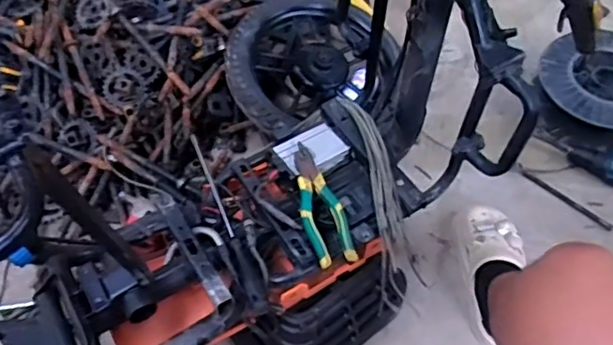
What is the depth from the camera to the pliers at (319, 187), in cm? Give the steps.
Edges: (295, 152), (330, 265)
Real span across the view ≈ 16.9 cm
Span in the image = √((330 - 295)² + (265 - 152)²) = 118 px
Focal length ≈ 590 px
Depth = focal length · real span / span in the image = 590 · 16.9 / 118 = 84.5 cm
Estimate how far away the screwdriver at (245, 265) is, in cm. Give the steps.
Edges: (193, 134), (256, 316)
Real span across the view ≈ 27.4 cm
Span in the image = √((256 - 193)² + (316 - 134)²) = 193 px
Depth = focal length · real span / span in the image = 590 · 27.4 / 193 = 83.8 cm
